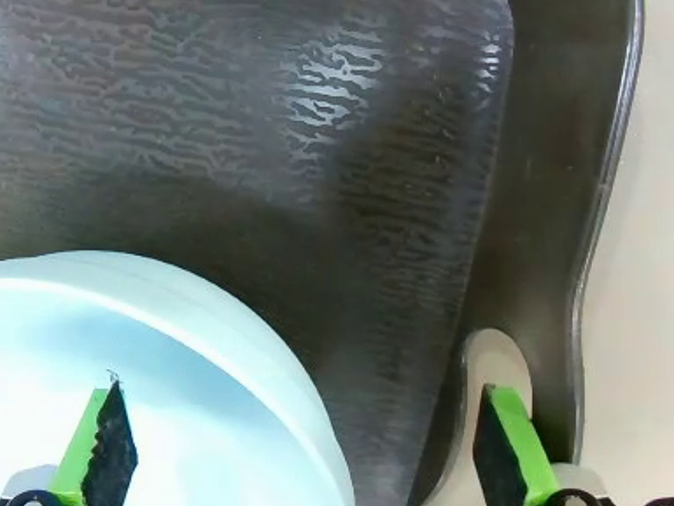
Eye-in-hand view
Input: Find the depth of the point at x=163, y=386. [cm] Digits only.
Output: 16.1
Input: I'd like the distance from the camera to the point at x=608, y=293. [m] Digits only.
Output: 0.149
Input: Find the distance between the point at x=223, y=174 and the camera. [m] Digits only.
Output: 0.146
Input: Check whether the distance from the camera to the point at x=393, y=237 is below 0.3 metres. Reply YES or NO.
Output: YES
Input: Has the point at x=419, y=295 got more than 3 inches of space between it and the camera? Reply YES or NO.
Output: YES
